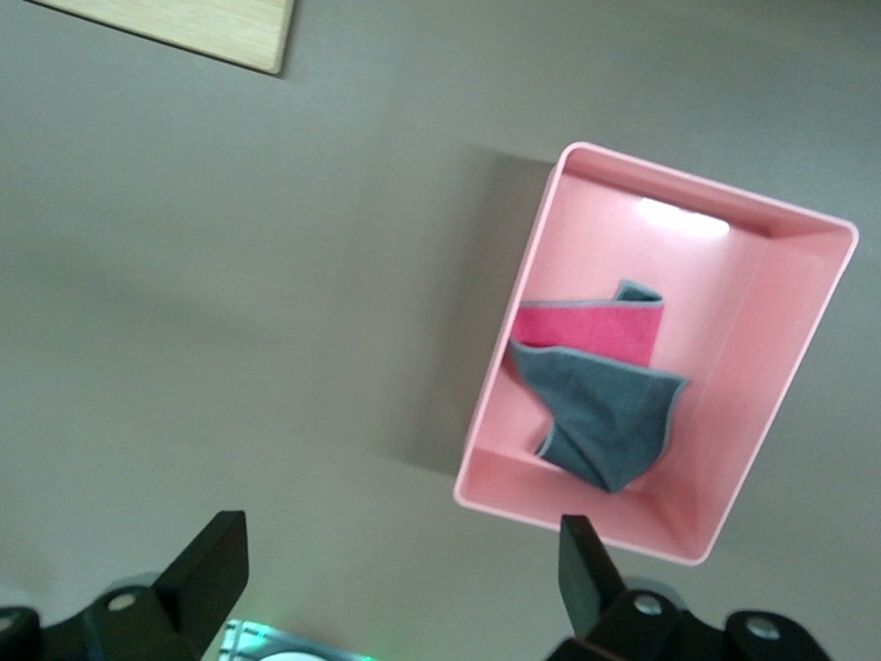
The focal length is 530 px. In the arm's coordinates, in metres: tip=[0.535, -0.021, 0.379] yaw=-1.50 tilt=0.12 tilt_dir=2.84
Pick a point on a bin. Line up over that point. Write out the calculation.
Bin: at (770, 344)
Going straight down, the gripper lands at: (445, 307)
Gap right in the picture ~ 0.290 m
Gap up in the picture ~ -0.024 m
Picture right, in the arm's axes = (cos(yaw), sin(yaw)) = (cos(-1.50), sin(-1.50)) = (0.071, -0.997)
Picture up, in the arm's axes = (-sin(yaw), cos(yaw)) = (0.997, 0.071)
Move = gap right * picture right + gap up * picture up = 0.290 * (0.071, -0.997) + (-0.024) * (0.997, 0.071) = (-0.003, -0.291) m
New position = tip + move = (0.535, -0.021) + (-0.003, -0.291) = (0.532, -0.312) m
Distance to move = sqrt((-0.003)**2 + (-0.291)**2) = 0.291 m
Lined up to begin with (within 0.02 m)? 0.291 >= 0.02, so no
